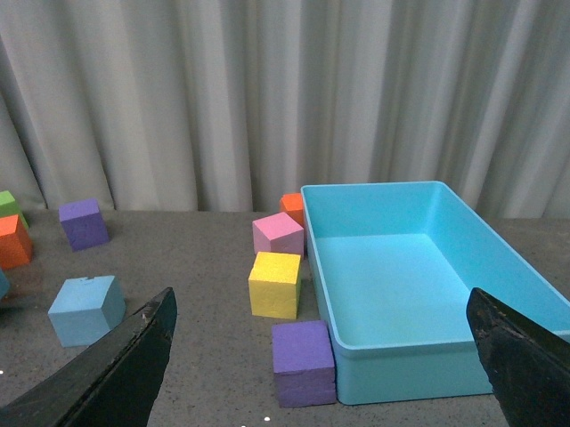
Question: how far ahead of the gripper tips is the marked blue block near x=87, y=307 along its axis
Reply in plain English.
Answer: Looking down the gripper's axis, the fingertips are behind the marked blue block near x=87, y=307 by 22.0 centimetres.

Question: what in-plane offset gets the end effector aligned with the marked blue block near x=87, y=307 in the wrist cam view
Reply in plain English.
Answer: In the wrist camera view, aligning the jaws with the marked blue block near x=87, y=307 takes a move of 23.5 centimetres left and 22.0 centimetres down.

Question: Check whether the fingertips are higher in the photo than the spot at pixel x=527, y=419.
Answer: Yes.

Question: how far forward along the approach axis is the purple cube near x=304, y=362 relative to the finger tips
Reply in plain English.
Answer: Measured along the approach axis, the fingertips are short of the purple cube near x=304, y=362 by 14.7 centimetres.

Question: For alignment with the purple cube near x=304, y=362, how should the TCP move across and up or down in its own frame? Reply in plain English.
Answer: The sideways and vertical offset from the gripper's axis to the purple cube near x=304, y=362 is 0.9 centimetres right and 21.8 centimetres down.

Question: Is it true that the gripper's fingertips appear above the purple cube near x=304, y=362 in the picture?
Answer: Yes.

